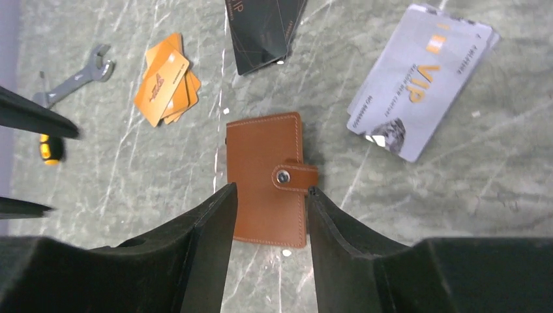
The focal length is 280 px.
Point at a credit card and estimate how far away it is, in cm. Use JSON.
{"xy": [415, 81], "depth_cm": 18.9}
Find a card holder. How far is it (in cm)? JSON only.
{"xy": [269, 173], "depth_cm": 22.8}
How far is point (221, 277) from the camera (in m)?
0.111
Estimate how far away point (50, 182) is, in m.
0.452
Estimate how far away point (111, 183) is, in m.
0.367
